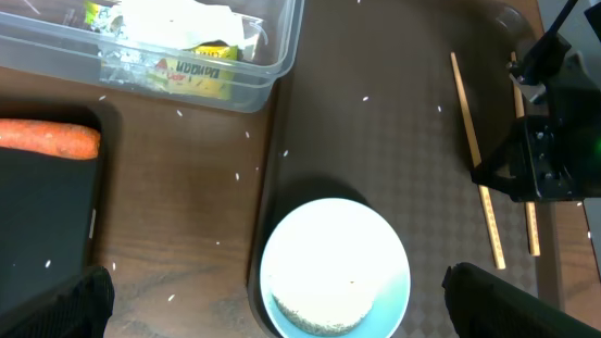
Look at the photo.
How far are the pincers' tips from the bowl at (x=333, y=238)? [cm] Tell me briefly.

Around 21.9 centimetres to the bowl.

Please estimate how far the carrot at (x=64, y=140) lies ahead of the gripper tips along its pointing axis. [cm] Tell me briefly.

Looks like 18.7 centimetres.

What lateral offset separates the carrot from the gripper's fingertips? [cm] Answer in a sentence.

It comes to 17.3 centimetres to the left.

